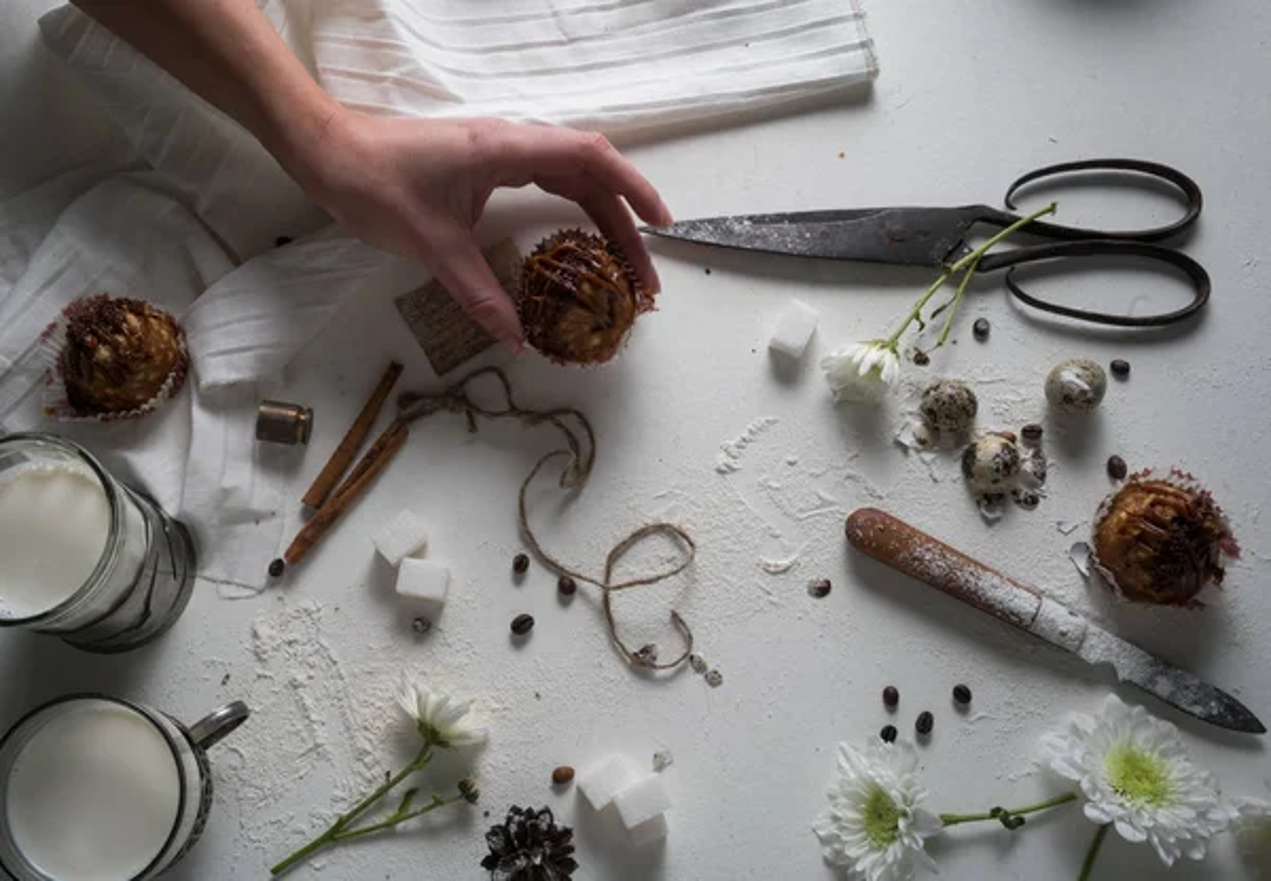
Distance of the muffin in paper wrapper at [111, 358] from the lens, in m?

0.781 m

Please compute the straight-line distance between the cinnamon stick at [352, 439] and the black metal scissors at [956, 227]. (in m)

0.299 m

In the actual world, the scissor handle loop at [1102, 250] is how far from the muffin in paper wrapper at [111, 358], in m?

0.458 m

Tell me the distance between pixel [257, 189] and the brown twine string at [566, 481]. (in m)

0.201 m

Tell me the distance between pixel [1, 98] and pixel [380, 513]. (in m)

0.266 m

